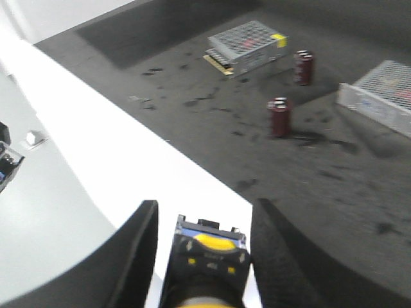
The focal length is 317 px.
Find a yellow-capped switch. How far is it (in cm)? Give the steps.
Pixel: (209, 256)
Opposite edges: (169, 261), (247, 277)
Apparent span = sqrt((247 - 169)**2 + (277 - 261)**2) = 80 px
Real span ~ 2.6 cm
Depth = focal length * real span / apparent span = 317 * 2.6 / 80 = 10.3 cm
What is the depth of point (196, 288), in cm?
9.9
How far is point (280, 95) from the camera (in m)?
0.526
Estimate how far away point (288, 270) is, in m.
0.077
